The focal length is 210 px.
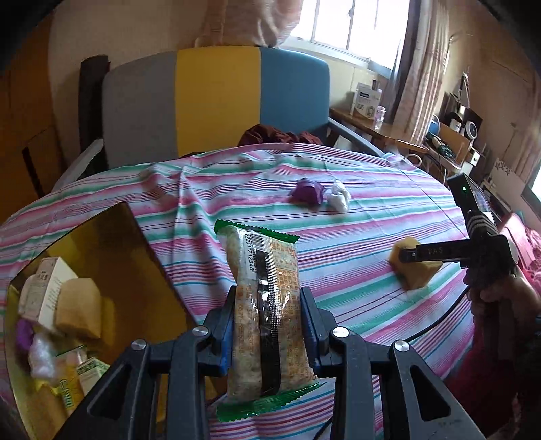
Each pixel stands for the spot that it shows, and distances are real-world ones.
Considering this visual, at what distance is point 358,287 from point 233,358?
0.213 metres

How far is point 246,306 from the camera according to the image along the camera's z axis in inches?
3.78

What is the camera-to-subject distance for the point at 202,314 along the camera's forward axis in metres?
0.200

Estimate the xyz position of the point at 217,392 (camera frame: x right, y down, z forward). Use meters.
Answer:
(-0.047, 0.143, 0.147)

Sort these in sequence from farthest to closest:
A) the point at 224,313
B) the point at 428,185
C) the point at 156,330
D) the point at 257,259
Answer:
the point at 428,185 → the point at 156,330 → the point at 257,259 → the point at 224,313

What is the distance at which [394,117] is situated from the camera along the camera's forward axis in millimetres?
1215

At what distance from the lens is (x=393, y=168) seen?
0.574 meters

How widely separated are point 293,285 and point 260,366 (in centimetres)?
4.7

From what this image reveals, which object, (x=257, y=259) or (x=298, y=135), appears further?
(x=298, y=135)

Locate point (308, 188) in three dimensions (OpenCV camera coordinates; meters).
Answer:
(0.070, -0.083, 0.352)

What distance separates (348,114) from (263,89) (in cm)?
60.8

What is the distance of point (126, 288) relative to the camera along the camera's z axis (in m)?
0.206

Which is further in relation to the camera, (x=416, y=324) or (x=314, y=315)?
(x=416, y=324)

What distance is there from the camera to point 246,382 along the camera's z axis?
0.075 m

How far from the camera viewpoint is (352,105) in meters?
1.027

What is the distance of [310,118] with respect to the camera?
0.893 m

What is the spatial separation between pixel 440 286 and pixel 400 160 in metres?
0.599
